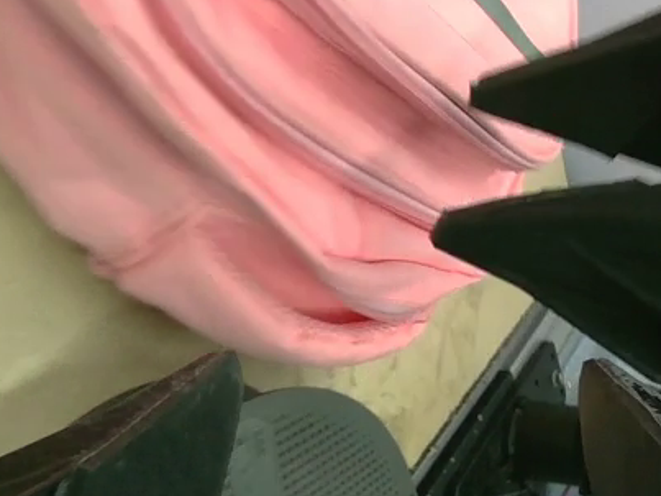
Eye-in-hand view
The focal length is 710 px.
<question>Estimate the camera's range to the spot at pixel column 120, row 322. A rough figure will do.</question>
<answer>31 centimeters</answer>
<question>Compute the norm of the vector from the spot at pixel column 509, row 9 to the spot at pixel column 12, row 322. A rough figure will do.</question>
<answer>24 centimeters</answer>
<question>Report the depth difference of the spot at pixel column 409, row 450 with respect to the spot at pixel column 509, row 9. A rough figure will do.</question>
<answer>15 centimeters</answer>
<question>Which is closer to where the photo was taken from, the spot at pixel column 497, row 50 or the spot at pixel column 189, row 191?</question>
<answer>The spot at pixel column 189, row 191</answer>
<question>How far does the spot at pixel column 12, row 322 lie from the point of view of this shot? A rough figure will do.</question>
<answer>28 centimeters</answer>
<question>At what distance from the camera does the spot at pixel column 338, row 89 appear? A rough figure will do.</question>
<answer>25 centimeters</answer>
